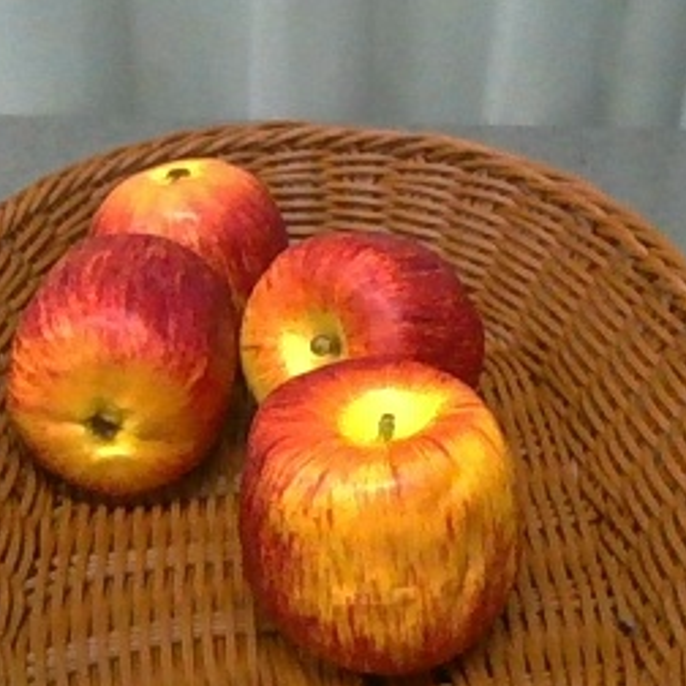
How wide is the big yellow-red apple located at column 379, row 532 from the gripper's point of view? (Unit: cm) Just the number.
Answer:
6.4
